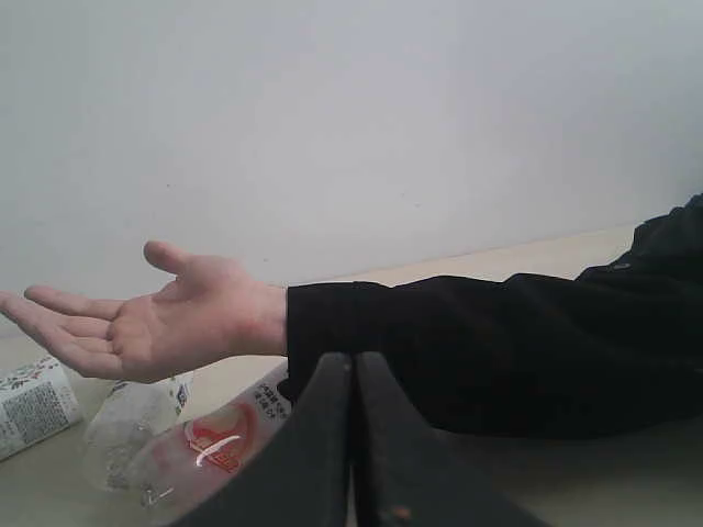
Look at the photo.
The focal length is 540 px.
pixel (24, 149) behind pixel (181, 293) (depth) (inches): 10.3
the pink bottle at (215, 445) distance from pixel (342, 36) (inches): 16.6
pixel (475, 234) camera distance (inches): 27.1
